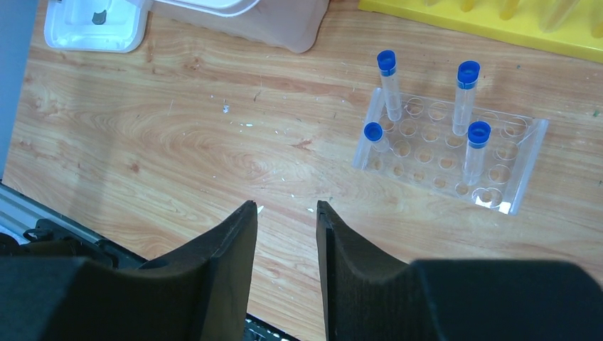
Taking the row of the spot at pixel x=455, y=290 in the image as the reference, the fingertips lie above it.
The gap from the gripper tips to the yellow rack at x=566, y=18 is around 10.7 inches.
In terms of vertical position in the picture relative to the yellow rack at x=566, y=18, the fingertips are further down.
